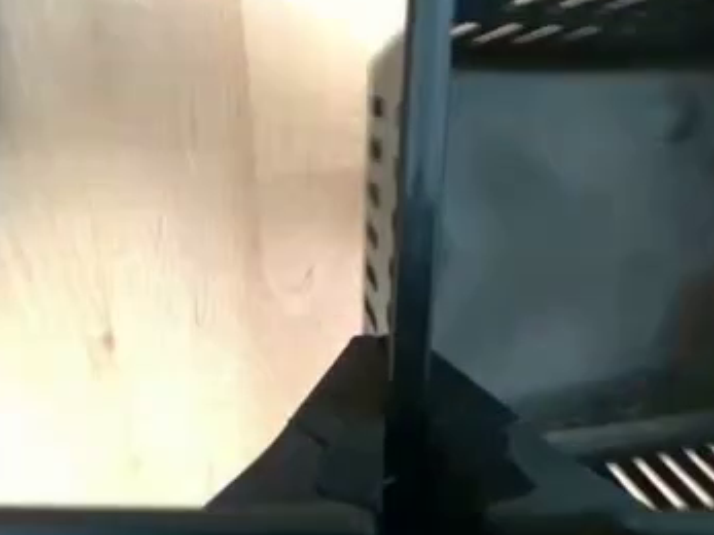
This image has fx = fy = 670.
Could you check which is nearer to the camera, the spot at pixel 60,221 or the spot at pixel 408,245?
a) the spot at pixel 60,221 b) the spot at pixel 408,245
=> b
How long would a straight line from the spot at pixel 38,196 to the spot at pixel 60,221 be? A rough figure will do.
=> 9 mm
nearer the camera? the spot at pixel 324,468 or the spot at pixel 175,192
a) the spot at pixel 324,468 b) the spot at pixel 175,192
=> a
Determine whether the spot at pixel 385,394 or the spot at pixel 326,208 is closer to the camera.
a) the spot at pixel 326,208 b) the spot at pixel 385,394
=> b
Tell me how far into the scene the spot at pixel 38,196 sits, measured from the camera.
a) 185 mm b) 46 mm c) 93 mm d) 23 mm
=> a
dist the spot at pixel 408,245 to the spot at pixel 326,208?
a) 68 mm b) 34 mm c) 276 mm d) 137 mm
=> d
